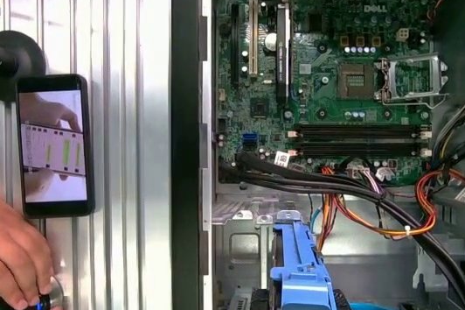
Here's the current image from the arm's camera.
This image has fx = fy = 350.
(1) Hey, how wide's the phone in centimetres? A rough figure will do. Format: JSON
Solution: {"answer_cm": 8}
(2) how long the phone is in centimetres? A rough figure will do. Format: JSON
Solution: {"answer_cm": 17}
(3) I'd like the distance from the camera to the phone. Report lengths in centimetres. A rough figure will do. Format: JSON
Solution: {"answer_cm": 40}
